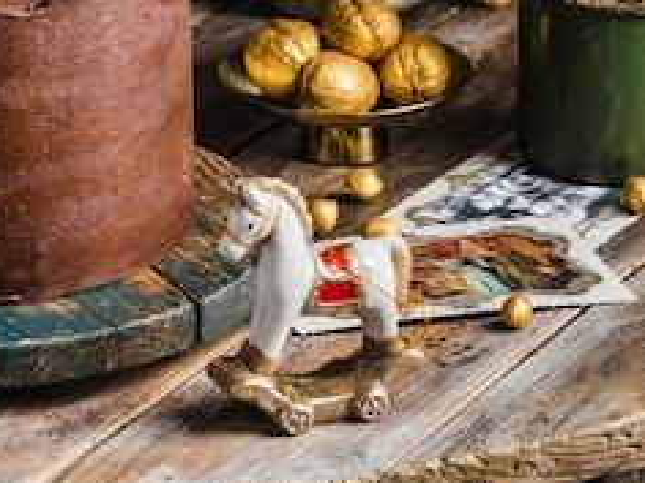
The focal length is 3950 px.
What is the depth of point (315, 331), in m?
1.683
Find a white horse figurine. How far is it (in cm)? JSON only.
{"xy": [312, 290], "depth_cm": 161.3}
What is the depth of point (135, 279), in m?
1.659
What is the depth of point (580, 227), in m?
1.778
